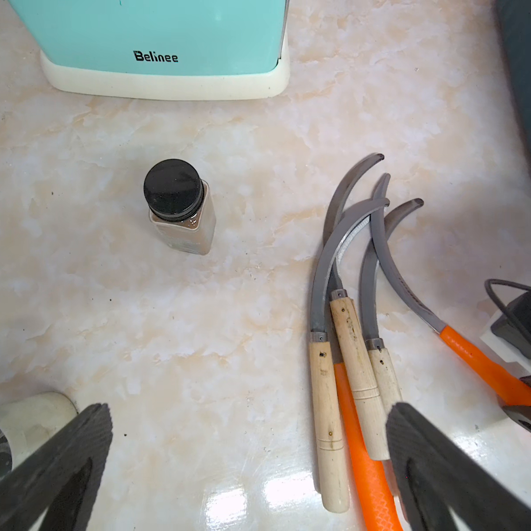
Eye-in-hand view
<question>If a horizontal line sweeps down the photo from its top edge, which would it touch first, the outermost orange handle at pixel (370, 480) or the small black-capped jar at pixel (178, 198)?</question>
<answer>the small black-capped jar</answer>
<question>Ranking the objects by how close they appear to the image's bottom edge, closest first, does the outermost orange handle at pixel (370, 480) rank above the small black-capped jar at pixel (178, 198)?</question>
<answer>yes</answer>
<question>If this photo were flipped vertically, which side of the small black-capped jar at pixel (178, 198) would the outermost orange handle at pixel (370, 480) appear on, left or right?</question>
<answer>right</answer>
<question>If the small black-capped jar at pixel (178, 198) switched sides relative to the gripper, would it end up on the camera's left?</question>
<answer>no</answer>
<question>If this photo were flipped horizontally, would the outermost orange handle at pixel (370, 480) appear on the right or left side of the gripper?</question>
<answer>left</answer>
